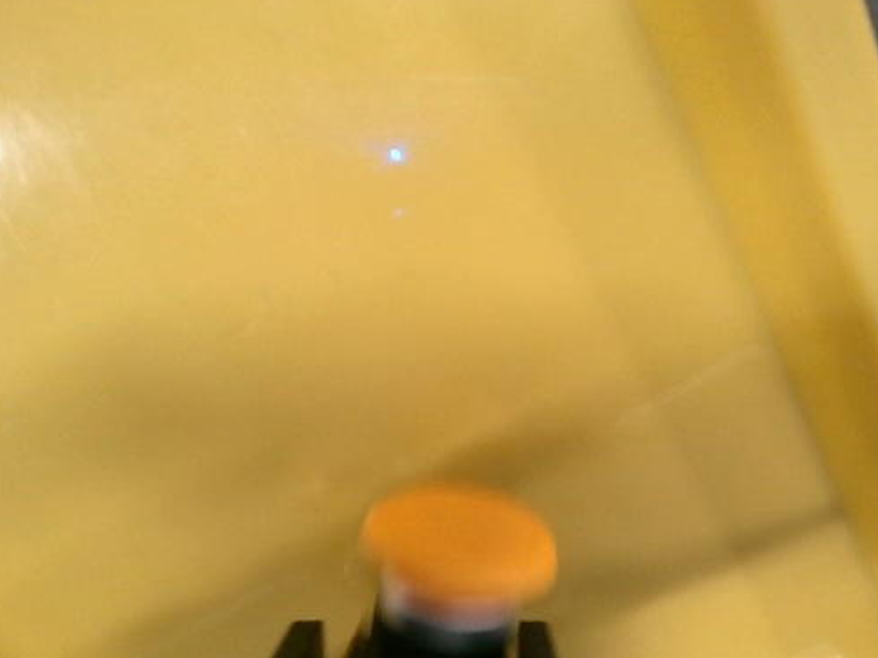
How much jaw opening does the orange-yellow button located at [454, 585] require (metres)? 0.04 m
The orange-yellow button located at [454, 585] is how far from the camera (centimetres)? 13 cm
